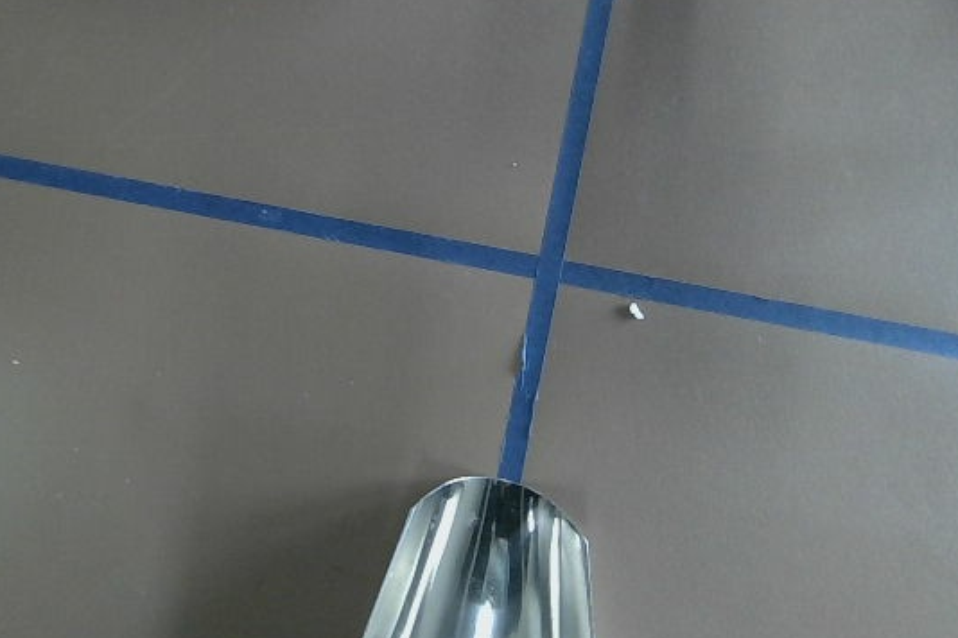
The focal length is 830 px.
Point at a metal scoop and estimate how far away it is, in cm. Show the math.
Position in the image: (478, 635)
Edges: (377, 598), (589, 598)
Size in pixels = 589 - 377 = 212 px
Real size ≈ 8.2 cm
Distance = focal length · real size / size in pixels = 830 · 8.2 / 212 = 32.1 cm
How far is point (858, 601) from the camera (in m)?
0.335
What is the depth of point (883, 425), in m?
0.340
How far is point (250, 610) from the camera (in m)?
0.342
